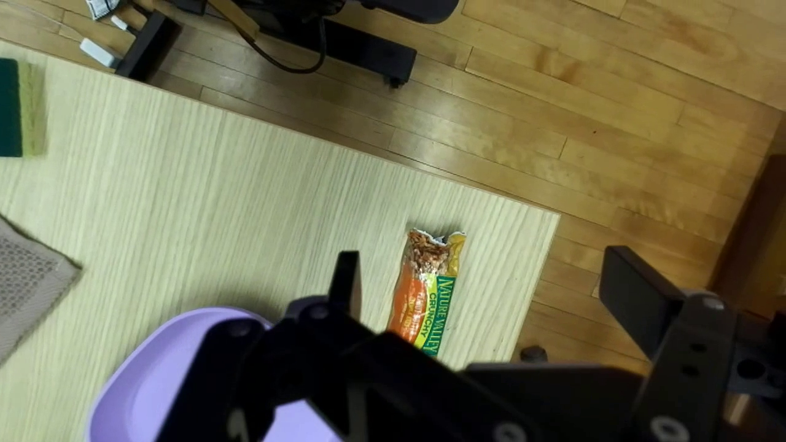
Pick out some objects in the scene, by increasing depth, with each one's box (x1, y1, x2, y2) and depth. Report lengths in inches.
- green yellow sponge: [0, 58, 39, 157]; 12.8 in
- gray cloth: [0, 218, 79, 364]; 13.8 in
- purple plastic bowl: [86, 307, 338, 442]; 14.6 in
- white power adapter: [80, 38, 122, 69]; 37.1 in

